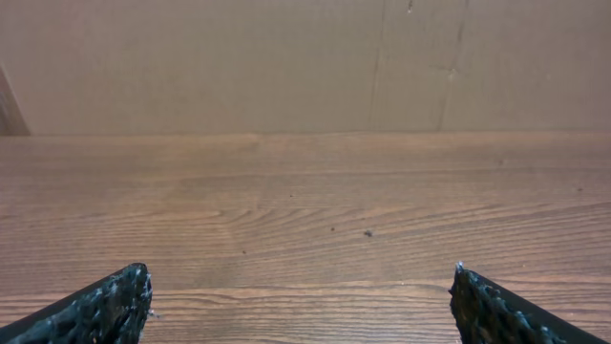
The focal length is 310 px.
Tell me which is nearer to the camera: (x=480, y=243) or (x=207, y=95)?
(x=480, y=243)

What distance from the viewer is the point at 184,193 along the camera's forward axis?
0.436m

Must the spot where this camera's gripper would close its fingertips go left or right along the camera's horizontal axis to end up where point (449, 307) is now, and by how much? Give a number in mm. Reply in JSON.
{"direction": "right", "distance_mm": 131}

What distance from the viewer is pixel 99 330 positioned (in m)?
0.073

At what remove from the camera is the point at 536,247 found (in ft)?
1.139

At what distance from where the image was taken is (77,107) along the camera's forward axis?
587 millimetres

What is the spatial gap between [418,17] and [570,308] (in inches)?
18.63

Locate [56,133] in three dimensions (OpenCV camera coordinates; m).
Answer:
(-0.496, -0.078, 0.610)

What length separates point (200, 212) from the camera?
0.397m

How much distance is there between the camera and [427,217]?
392mm

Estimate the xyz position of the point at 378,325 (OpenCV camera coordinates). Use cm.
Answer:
(6.2, 13.1, 26.5)

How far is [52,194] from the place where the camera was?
430 mm

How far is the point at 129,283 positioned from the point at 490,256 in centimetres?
35.7

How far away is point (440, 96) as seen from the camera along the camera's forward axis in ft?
1.990

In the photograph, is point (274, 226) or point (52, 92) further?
point (52, 92)

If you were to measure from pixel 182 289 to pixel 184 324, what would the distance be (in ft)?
0.130

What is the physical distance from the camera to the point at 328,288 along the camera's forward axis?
298 mm

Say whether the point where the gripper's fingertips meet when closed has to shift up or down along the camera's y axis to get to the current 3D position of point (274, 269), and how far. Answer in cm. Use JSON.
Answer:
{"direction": "down", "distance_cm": 6.6}

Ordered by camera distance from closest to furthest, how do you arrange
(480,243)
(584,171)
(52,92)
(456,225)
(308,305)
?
(308,305), (480,243), (456,225), (584,171), (52,92)

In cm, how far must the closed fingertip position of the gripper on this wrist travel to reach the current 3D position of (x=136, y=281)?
4.8

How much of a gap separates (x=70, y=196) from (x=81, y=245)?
0.123 metres

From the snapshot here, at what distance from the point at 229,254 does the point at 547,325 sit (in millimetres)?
308

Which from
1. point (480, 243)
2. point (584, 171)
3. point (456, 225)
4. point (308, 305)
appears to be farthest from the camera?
point (584, 171)

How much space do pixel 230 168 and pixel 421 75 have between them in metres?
0.393

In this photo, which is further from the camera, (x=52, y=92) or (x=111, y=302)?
(x=52, y=92)

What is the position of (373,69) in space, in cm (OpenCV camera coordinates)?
(12.5, -19.2, 57.7)

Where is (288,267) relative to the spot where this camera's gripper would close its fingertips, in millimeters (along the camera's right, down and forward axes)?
(-17, 64, 225)
